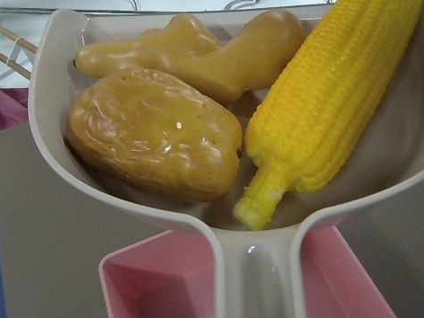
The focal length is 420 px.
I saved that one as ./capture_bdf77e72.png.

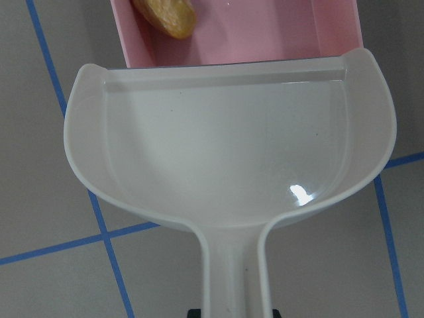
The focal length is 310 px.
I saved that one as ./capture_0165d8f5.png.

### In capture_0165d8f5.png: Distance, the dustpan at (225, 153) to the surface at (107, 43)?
Straight line: 29 centimetres.

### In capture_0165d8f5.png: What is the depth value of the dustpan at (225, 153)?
Close to 24 centimetres.

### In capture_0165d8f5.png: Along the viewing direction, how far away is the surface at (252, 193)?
About 23 centimetres.

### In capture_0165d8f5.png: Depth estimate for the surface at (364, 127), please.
It's about 22 centimetres away.

